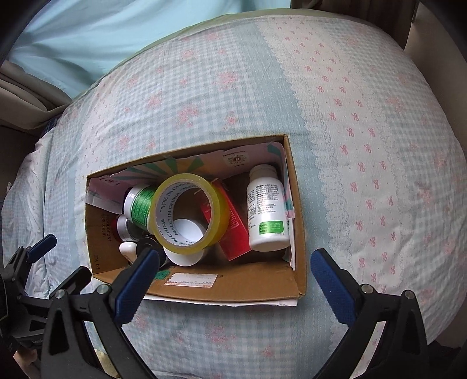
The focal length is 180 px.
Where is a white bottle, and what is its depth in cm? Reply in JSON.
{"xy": [267, 210], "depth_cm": 20.1}
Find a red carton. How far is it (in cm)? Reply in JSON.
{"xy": [231, 222], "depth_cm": 22.7}
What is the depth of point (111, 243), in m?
0.26
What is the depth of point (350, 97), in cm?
24.0
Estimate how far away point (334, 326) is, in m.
0.21
